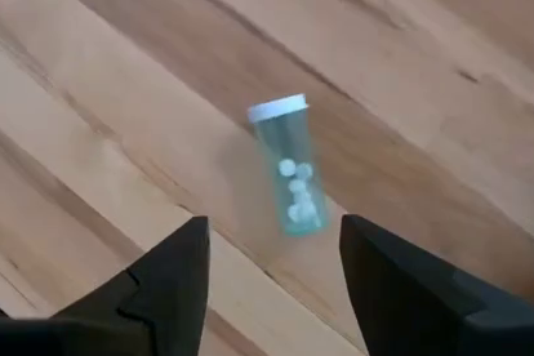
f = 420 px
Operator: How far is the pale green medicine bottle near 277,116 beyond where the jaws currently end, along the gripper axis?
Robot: 4.0 inches
